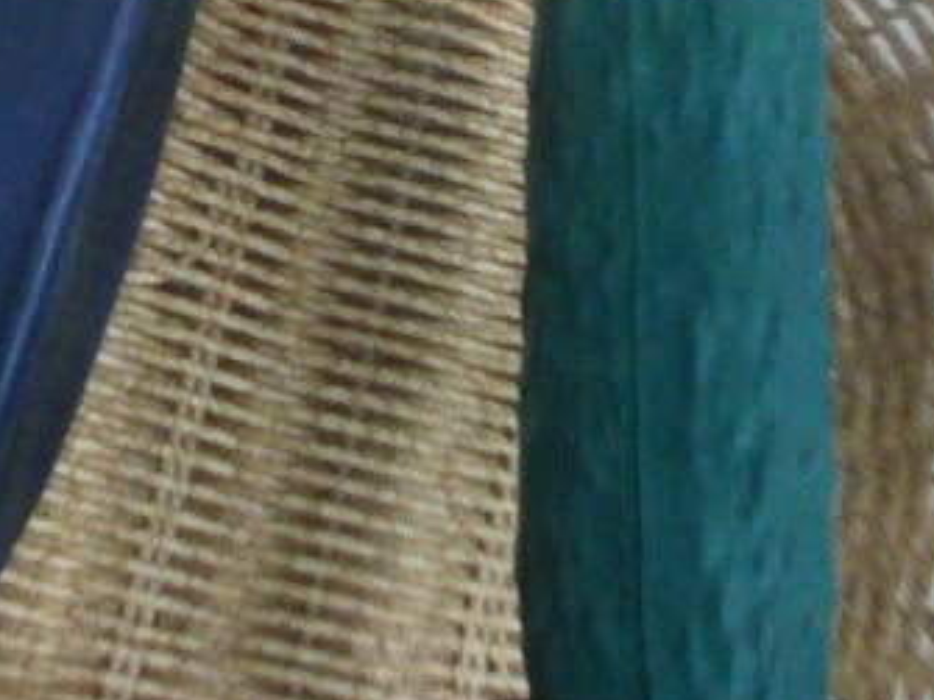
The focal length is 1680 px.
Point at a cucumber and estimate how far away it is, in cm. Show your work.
Position in the image: (676, 411)
Opposite edges: (522, 441), (831, 439)
Apparent span = √((831 − 522)² + (441 − 439)²) = 309 px
Actual span ≈ 3.0 cm
Distance from the camera = focal length × actual span / apparent span = 1680 × 3.0 / 309 = 16.3 cm
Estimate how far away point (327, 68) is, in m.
0.305
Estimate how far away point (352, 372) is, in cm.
29.7
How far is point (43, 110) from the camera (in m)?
0.263
